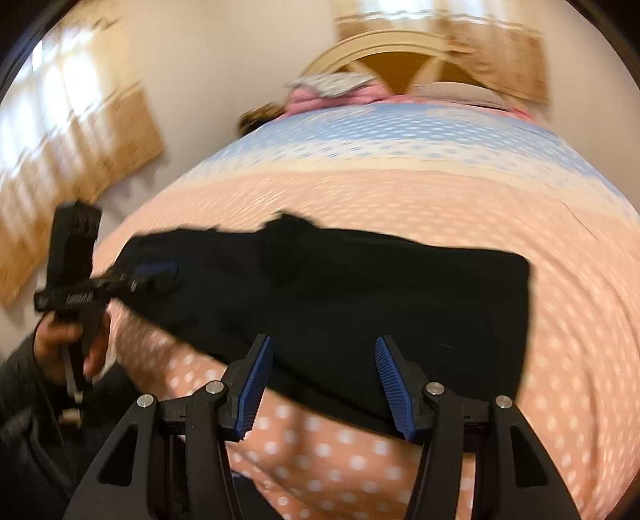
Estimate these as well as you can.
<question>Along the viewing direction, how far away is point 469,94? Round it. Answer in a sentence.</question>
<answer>Point 469,94 appears at a camera distance of 96 centimeters.</answer>
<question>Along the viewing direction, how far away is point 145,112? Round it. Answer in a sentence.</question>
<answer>Point 145,112 appears at a camera distance of 104 centimeters.</answer>
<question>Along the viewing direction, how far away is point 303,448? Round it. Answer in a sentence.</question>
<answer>Point 303,448 appears at a camera distance of 13 centimeters.</answer>
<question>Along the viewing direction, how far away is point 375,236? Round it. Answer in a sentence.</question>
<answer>Point 375,236 appears at a camera distance of 22 centimeters.</answer>
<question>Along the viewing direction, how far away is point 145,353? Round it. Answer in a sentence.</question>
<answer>Point 145,353 appears at a camera distance of 21 centimeters.</answer>
